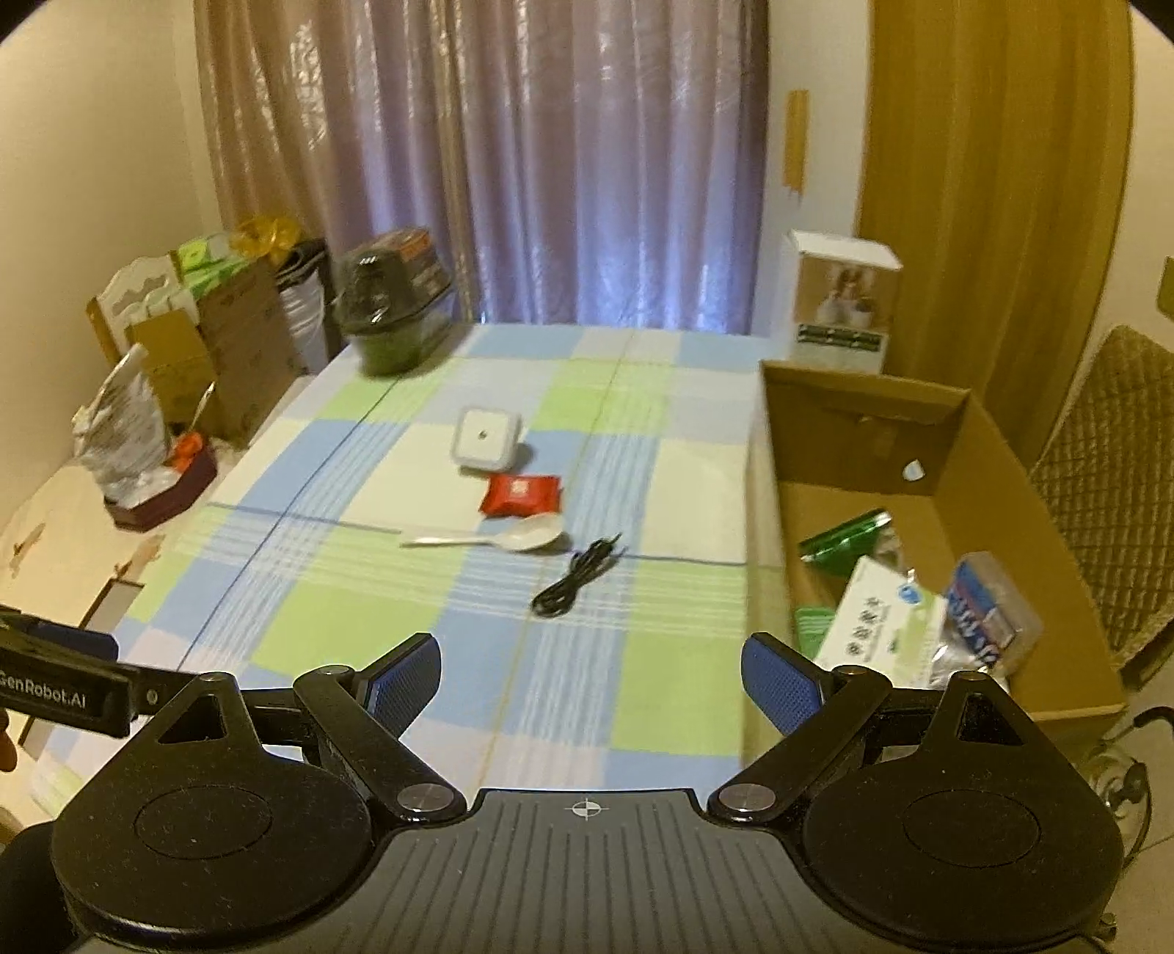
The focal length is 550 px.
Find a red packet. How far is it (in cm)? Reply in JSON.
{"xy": [522, 494], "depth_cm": 49.5}
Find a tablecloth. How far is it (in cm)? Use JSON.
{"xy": [353, 632], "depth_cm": 40.4}
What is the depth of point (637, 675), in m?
0.372
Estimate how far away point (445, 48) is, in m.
1.071
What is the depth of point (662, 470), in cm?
54.2
